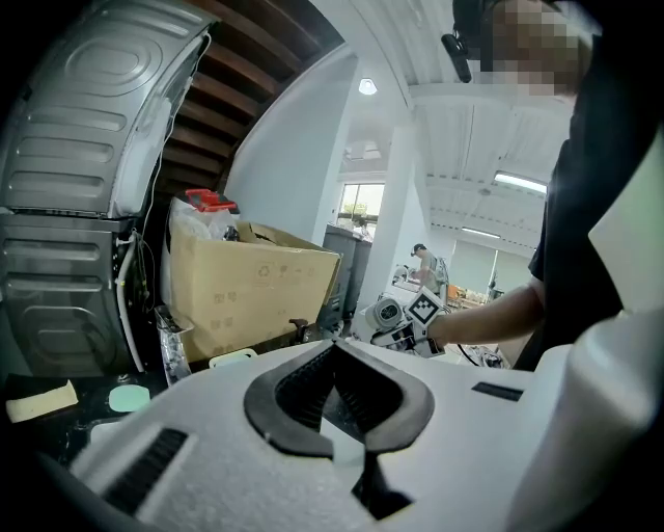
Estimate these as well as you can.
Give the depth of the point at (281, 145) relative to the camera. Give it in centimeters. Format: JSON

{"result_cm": 103.0}

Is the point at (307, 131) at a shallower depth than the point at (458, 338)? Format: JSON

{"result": false}

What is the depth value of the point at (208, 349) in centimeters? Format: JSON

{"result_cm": 31.0}

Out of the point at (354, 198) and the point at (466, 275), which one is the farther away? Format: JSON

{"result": "point at (466, 275)"}

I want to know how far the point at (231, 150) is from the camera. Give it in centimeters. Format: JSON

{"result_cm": 129.8}

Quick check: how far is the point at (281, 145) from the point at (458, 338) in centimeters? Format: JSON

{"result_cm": 148.9}

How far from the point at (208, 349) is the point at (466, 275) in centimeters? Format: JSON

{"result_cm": 707.9}

